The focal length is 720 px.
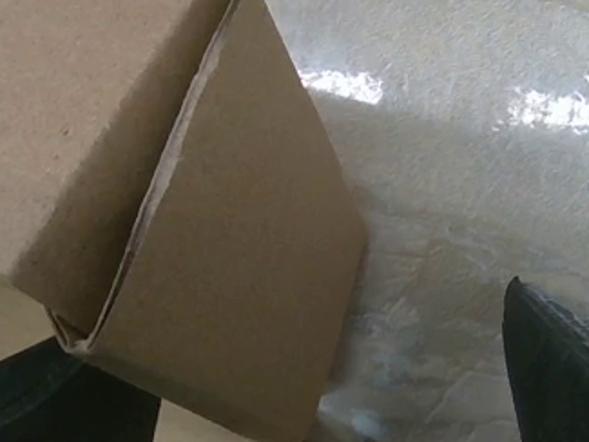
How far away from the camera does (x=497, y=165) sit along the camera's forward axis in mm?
164

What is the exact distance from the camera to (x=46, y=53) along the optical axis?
0.085 meters

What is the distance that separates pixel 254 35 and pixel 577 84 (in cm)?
9.1

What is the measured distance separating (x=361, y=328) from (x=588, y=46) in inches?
3.36

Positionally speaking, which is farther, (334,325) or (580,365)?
(334,325)

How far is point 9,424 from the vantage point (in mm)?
81

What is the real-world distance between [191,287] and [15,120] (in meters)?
0.030

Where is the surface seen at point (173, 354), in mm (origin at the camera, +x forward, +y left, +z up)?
(95, 16, -17)

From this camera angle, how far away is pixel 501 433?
0.539 ft

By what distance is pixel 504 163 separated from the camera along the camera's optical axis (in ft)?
0.537

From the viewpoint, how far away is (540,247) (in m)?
0.161

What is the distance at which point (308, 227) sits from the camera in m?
0.133

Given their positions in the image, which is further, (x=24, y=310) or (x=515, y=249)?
(x=24, y=310)

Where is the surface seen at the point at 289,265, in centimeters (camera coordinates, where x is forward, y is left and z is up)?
(12.7, 0.1, -0.8)

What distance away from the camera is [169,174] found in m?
0.086

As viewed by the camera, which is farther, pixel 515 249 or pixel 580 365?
pixel 515 249

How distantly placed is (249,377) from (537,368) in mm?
50

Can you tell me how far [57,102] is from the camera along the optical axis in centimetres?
8.1

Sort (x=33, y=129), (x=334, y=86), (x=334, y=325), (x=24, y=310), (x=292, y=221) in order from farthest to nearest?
(x=24, y=310) > (x=334, y=86) > (x=334, y=325) > (x=292, y=221) > (x=33, y=129)

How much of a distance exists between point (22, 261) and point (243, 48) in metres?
0.042

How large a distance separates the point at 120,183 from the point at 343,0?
11.4 cm

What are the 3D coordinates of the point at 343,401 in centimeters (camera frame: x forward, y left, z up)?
(17.9, -1.2, -4.5)

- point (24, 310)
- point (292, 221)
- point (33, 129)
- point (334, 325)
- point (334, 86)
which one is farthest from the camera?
point (24, 310)
